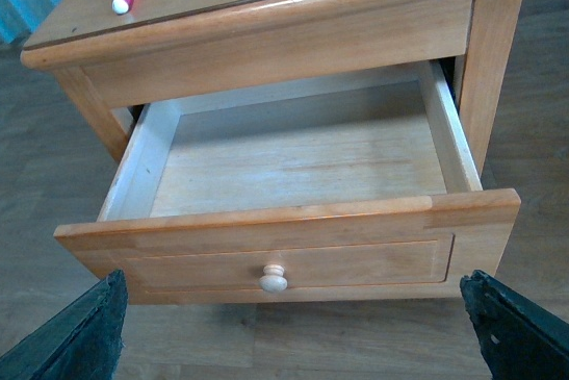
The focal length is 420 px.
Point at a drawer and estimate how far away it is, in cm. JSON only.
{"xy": [335, 184], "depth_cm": 45.5}
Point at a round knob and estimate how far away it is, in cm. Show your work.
Pixel: (273, 281)
Opposite edges: (273, 264), (273, 292)
Span in pixels = 292 - 264 = 28 px
Actual span ≈ 2.3 cm
Distance from the camera = focal length * actual span / span in pixels = 420 * 2.3 / 28 = 34.5 cm
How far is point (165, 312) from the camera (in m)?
0.740
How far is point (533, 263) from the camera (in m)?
0.629
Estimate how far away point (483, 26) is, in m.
0.350
